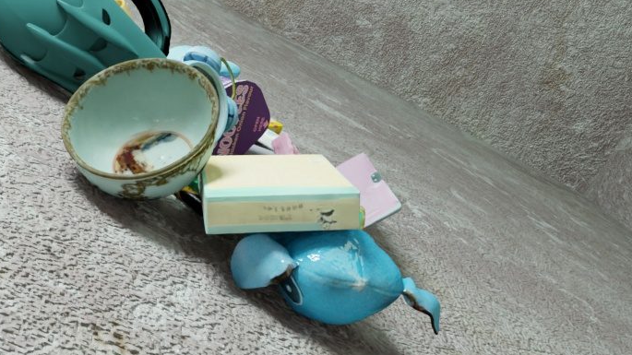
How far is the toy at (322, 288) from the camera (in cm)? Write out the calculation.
Edges: (233, 276), (435, 296)
True size ≈ 20.5 cm
Apparent size = √((435 - 233)² + (296 - 276)²) = 203 px
Focal length ≈ 850 px
Distance from the camera = focal length × true size / apparent size = 850 × 20.5 / 203 = 85.8 cm
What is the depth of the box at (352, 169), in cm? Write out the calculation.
Edges: (281, 133), (385, 218)
True size ≈ 18.0 cm
Apparent size = √((385 - 281)² + (218 - 133)²) = 134 px
Distance from the camera = focal length × true size / apparent size = 850 × 18.0 / 134 = 114.2 cm
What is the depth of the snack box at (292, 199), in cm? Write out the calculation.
Edges: (202, 197), (359, 192)
True size ≈ 16.0 cm
Apparent size = √((359 - 202)² + (197 - 192)²) = 157 px
Distance from the camera = focal length × true size / apparent size = 850 × 16.0 / 157 = 86.6 cm
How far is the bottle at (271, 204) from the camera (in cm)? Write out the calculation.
Edges: (180, 199), (363, 216)
True size ≈ 21.5 cm
Apparent size = √((363 - 180)² + (216 - 199)²) = 184 px
Distance from the camera = focal length × true size / apparent size = 850 × 21.5 / 184 = 99.3 cm
